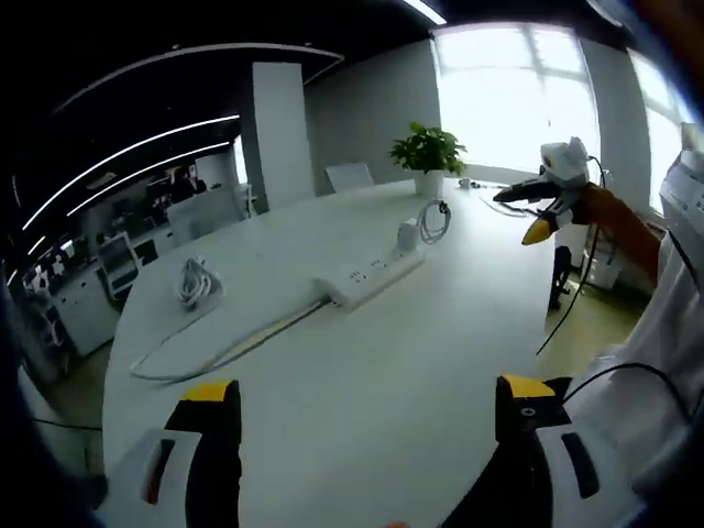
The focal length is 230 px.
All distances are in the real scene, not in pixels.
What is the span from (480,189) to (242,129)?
2973 mm

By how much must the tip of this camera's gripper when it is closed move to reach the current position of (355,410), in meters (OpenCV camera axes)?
(-0.003, 0.071, 0.057)

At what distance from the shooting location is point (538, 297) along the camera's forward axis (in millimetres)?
280

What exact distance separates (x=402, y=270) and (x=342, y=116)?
3275 millimetres

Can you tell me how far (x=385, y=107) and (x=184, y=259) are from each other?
8.932 ft

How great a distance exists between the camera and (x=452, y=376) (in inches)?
7.86

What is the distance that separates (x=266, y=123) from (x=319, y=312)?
2.842 m

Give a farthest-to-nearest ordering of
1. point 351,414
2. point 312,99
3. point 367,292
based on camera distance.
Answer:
point 312,99
point 367,292
point 351,414

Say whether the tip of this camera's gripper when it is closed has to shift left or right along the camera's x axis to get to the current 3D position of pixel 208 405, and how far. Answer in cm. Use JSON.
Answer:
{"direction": "left", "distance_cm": 6.1}

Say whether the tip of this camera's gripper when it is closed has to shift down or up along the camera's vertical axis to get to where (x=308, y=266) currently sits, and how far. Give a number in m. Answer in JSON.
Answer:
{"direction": "up", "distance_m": 0.065}

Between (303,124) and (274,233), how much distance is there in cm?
257.2

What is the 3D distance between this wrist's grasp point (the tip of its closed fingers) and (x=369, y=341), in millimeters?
138

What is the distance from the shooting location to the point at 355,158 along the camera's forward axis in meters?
2.932

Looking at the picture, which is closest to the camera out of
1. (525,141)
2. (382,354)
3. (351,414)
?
(351,414)

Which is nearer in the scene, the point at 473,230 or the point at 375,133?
the point at 473,230

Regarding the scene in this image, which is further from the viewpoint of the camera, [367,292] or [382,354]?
[367,292]

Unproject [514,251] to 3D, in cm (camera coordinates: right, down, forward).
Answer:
(33.2, -4.9, 42.8)

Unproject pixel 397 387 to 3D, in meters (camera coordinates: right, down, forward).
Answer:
(0.034, 0.107, 0.199)

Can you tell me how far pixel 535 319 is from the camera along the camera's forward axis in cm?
24.4

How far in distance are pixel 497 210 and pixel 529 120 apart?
1.720m

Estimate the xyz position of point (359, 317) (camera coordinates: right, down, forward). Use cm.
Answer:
(-0.4, 5.7, 30.1)

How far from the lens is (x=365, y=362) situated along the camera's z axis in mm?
233

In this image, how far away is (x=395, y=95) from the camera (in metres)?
2.120

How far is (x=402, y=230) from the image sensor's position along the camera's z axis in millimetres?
400

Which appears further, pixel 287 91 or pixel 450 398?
pixel 287 91

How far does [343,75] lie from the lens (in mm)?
2385

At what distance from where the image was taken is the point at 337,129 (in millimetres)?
2921
